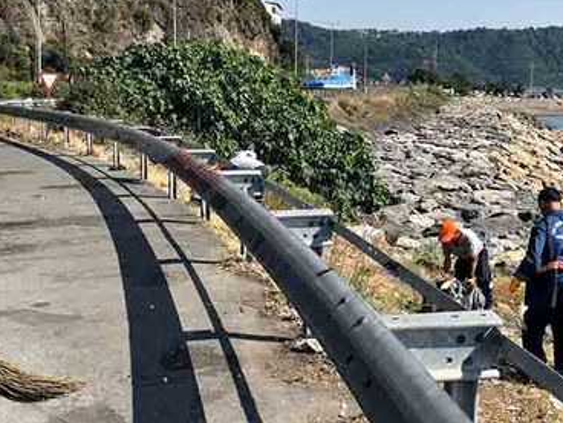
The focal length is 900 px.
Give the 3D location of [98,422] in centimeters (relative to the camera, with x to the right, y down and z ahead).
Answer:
(-86, 99, 420)

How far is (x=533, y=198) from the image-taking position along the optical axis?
26.3m

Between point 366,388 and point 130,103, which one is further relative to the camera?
point 130,103

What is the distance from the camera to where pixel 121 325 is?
5657 mm

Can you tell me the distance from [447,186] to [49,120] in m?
12.7

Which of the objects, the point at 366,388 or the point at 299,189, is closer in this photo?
the point at 366,388

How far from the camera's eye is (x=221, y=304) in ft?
19.8

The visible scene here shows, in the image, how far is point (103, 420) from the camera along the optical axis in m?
4.22

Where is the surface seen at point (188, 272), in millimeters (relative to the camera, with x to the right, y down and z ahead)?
(-712, 465, 6896)

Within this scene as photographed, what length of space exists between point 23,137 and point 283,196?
14302mm

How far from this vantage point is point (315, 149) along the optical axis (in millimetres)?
17525

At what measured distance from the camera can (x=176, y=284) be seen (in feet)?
21.5

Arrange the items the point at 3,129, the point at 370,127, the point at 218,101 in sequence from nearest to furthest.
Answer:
the point at 218,101, the point at 3,129, the point at 370,127

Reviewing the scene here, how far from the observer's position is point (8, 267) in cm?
727

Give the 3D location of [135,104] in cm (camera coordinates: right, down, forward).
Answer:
(-318, -231, 1955)

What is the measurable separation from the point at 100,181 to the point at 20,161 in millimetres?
3199

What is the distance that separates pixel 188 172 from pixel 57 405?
163 inches

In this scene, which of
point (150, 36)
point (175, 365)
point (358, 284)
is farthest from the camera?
point (150, 36)

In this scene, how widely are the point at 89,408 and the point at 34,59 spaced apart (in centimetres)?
5696

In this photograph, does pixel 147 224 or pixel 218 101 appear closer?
pixel 147 224

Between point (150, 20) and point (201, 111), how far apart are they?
2343 inches

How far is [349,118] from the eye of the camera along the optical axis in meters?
56.7

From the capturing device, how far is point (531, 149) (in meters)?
45.4
